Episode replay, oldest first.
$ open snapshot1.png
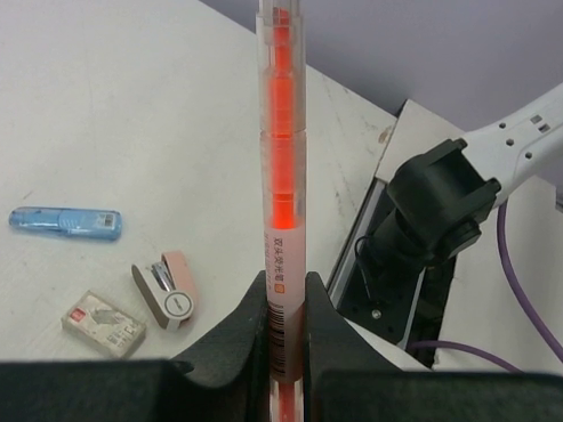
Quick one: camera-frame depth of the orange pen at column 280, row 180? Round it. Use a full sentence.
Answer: Measured from the camera, the orange pen at column 280, row 180 is 4 inches away.
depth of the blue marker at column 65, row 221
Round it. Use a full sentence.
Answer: The distance from the camera to the blue marker at column 65, row 221 comes out to 15 inches.
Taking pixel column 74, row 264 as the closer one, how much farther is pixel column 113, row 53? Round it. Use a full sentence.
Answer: With pixel column 74, row 264 set to zero depth, pixel column 113, row 53 sits at 6 inches.
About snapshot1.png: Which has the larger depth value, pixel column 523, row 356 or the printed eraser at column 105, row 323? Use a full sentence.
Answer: Of pixel column 523, row 356 and the printed eraser at column 105, row 323, the one with the larger depth is pixel column 523, row 356.
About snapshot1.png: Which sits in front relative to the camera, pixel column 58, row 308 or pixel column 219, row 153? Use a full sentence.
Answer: In the depth comparison of pixel column 58, row 308 and pixel column 219, row 153, the closer one is pixel column 58, row 308.
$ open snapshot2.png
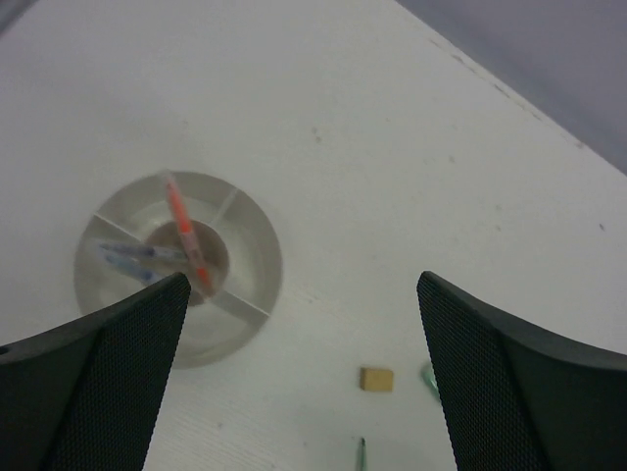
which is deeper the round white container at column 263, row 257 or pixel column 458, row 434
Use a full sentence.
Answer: In terms of distance to the camera, between the round white container at column 263, row 257 and pixel column 458, row 434 the larger belongs to the round white container at column 263, row 257.
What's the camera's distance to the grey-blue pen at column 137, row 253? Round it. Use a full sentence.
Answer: Judging by eye, the grey-blue pen at column 137, row 253 is 10 inches from the camera.
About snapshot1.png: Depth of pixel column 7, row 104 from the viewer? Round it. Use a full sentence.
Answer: Pixel column 7, row 104 is at a depth of 18 inches.
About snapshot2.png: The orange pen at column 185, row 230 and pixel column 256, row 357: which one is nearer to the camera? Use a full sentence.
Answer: Of the orange pen at column 185, row 230 and pixel column 256, row 357, the camera is closer to the orange pen at column 185, row 230.
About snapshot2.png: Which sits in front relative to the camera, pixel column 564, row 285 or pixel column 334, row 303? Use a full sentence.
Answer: Of pixel column 564, row 285 and pixel column 334, row 303, the one in front from the camera's view is pixel column 334, row 303.
